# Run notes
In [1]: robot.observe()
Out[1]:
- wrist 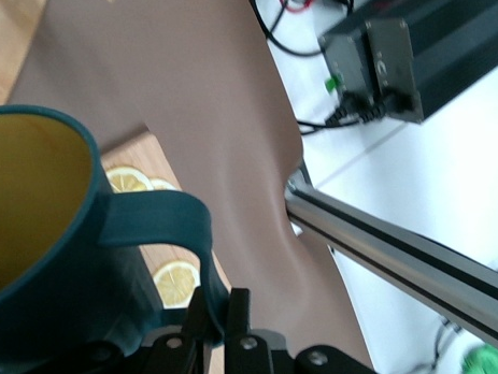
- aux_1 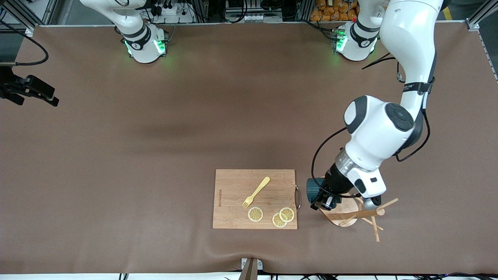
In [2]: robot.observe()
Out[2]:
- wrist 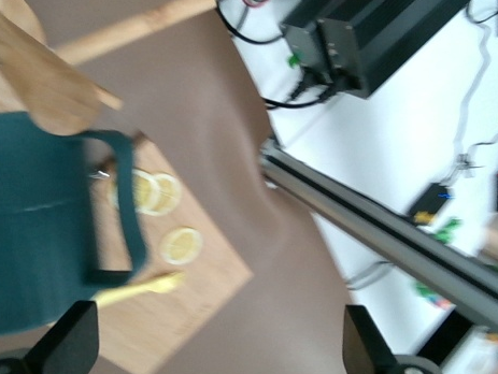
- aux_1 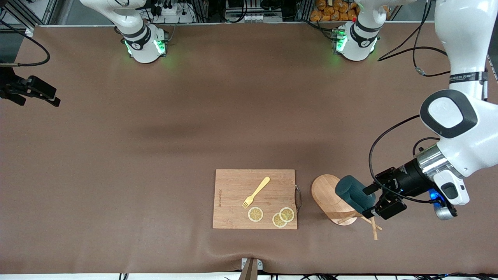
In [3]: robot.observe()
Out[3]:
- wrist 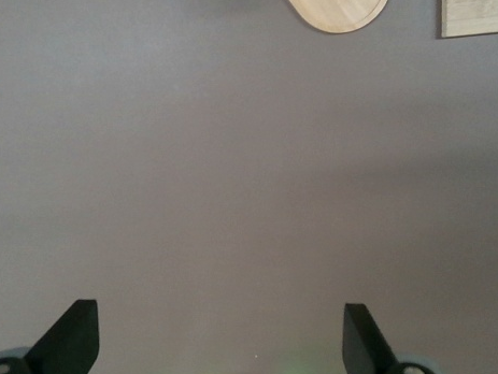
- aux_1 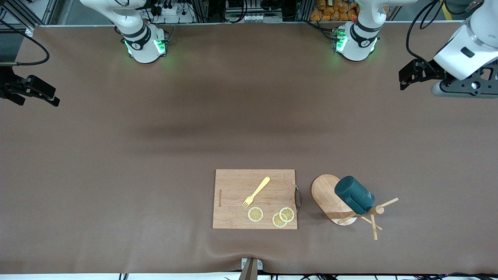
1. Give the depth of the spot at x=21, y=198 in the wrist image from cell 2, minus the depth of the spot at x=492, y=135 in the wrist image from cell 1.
-0.593 m
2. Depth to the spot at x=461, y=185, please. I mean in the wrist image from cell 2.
approx. 1.150 m
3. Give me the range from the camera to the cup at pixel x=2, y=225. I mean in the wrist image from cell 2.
approx. 0.163 m
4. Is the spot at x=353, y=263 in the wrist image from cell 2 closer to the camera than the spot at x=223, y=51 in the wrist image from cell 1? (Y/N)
N
